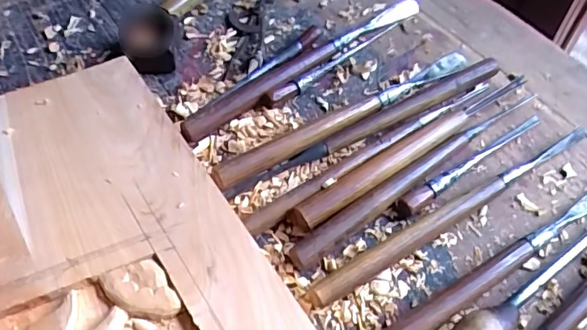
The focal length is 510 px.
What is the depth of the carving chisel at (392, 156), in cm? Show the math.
Opposite edges: (293, 225), (514, 80)
True span ≈ 20.2 cm
Span in pixels = √((514 - 293)² + (225 - 80)²) = 264 px
Depth = focal length · true span / span in pixels = 510 · 20.2 / 264 = 39.0 cm
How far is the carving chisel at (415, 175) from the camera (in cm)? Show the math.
Opposite edges: (300, 270), (529, 95)
True span ≈ 21.3 cm
Span in pixels = √((529 - 300)² + (270 - 95)²) = 288 px
Depth = focal length · true span / span in pixels = 510 · 21.3 / 288 = 37.7 cm
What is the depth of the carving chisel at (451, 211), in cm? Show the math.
Opposite edges: (311, 302), (580, 129)
True span ≈ 22.5 cm
Span in pixels = √((580 - 311)² + (302 - 129)²) = 320 px
Depth = focal length · true span / span in pixels = 510 · 22.5 / 320 = 35.9 cm
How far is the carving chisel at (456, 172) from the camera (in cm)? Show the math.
Opposite edges: (396, 213), (539, 118)
True span ≈ 12.9 cm
Span in pixels = √((539 - 396)² + (213 - 118)²) = 172 px
Depth = focal length · true span / span in pixels = 510 · 12.9 / 172 = 38.2 cm
